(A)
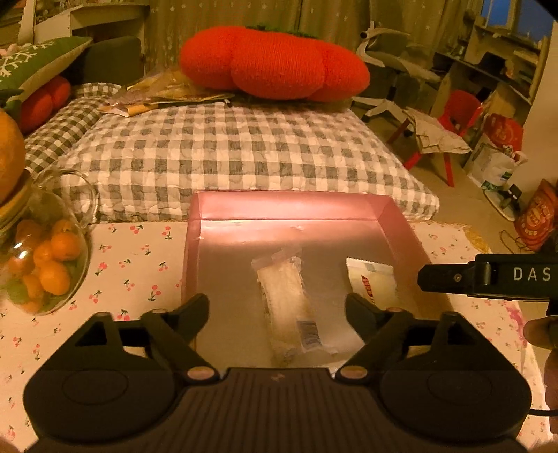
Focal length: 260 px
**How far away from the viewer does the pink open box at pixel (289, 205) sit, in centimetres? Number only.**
31.6

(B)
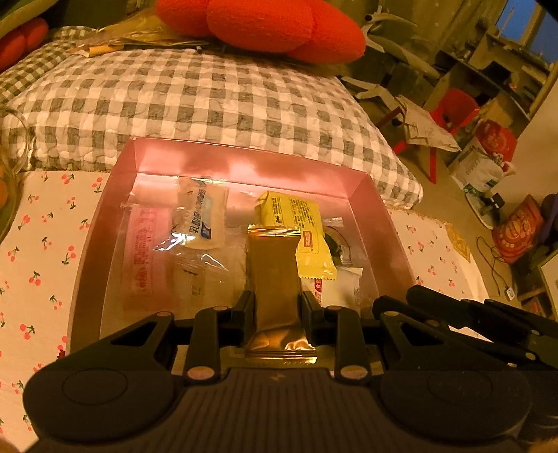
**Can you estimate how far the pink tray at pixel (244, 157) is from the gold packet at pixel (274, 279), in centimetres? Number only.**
14.0

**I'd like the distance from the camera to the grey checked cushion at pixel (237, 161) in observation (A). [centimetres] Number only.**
30.5

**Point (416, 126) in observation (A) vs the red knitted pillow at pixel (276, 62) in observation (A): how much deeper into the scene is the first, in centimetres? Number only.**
69.1

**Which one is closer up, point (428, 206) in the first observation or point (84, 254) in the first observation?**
point (84, 254) in the first observation

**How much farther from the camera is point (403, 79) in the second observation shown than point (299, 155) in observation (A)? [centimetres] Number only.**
119.8

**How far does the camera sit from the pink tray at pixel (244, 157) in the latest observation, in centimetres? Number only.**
24.3

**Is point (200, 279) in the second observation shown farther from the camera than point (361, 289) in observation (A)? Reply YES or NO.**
NO

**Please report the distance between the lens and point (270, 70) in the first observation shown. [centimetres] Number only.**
31.7

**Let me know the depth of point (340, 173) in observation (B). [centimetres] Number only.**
27.3

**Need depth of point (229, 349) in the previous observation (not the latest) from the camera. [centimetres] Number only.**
21.2

